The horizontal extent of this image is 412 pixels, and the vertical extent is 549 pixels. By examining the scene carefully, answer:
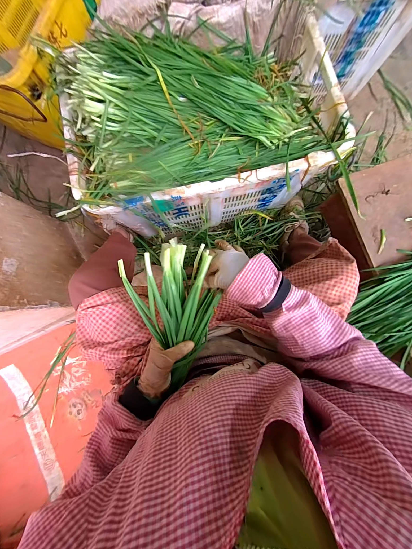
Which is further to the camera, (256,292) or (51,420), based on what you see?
(51,420)

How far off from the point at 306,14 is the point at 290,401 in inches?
33.68

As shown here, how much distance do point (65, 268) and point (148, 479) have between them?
0.678 m

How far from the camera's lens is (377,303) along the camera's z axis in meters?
0.499

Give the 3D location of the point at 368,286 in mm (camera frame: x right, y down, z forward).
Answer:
(434, 33, 524)

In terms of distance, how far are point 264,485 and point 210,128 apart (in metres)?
0.642

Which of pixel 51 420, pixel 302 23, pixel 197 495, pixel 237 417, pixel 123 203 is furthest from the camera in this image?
pixel 51 420

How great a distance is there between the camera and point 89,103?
1.362 ft

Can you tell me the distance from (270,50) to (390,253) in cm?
69.1

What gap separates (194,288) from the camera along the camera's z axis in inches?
12.44

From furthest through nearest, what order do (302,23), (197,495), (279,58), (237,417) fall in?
(279,58)
(302,23)
(237,417)
(197,495)

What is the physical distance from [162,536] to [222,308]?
35.7 cm

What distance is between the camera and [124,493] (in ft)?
0.542

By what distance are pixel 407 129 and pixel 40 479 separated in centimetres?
210.2

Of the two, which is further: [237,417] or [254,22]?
[254,22]

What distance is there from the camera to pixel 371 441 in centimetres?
16.8

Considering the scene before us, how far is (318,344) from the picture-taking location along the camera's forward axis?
0.272 meters

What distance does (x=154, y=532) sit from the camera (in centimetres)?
13.5

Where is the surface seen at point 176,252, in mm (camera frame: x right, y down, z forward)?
(-46, -34, 303)

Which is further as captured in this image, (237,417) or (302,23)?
(302,23)

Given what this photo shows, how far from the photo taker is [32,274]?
0.522 metres

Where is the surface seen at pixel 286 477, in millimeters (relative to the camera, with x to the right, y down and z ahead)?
(68, 171, 165)

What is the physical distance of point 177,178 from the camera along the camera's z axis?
1.575 feet
